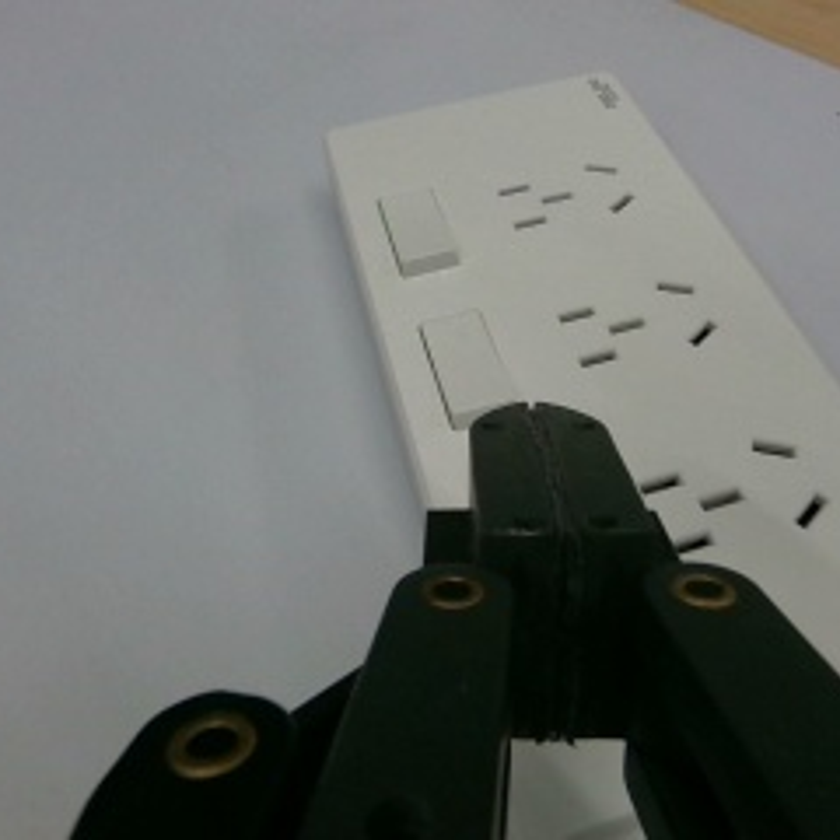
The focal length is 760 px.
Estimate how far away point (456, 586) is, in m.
0.073
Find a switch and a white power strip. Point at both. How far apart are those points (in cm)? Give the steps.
Switch: at (421, 232), depth ≈ 18.1 cm
White power strip: at (565, 288), depth ≈ 17.1 cm
Offset in the image plane ≈ 3.6 cm
Depth offset = 18.1 - 17.1 = 1.0 cm
Straight-line distance = √(offset in the image plane² + depth offset²) = √(3.6² + 1.0²) = 3.7 cm
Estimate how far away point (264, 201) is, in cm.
23.4
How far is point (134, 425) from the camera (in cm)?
18.8
